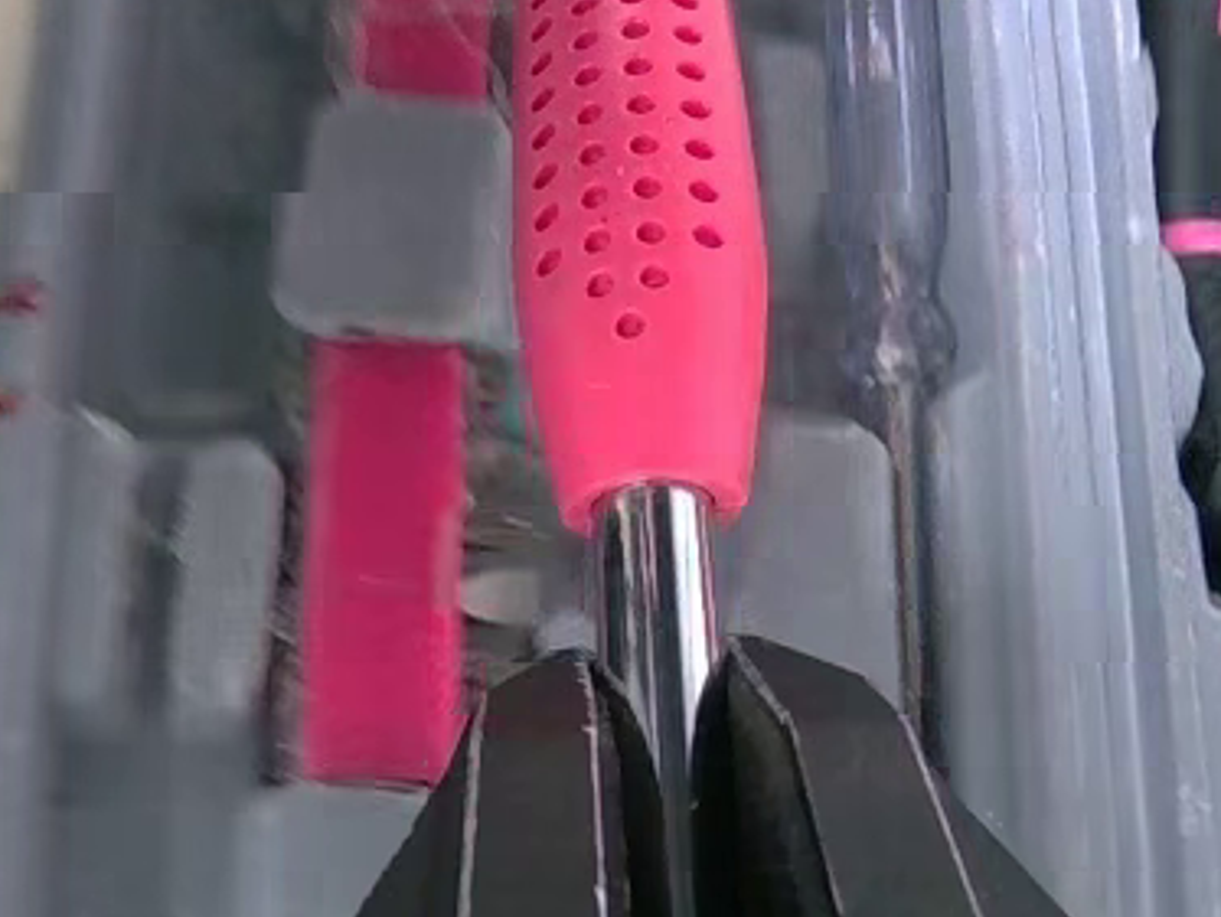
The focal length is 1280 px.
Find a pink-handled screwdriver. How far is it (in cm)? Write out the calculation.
Location: (638, 217)
Opposite edges: (540, 431), (755, 421)
Apparent size = √((755 − 540)² + (431 − 421)²) = 215 px
Actual size ≈ 1.8 cm
Depth = focal length × actual size ÷ apparent size = 1280 × 1.8 ÷ 215 = 10.7 cm
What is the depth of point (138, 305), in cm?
14.6
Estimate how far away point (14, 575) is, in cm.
13.4
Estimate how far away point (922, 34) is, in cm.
14.7
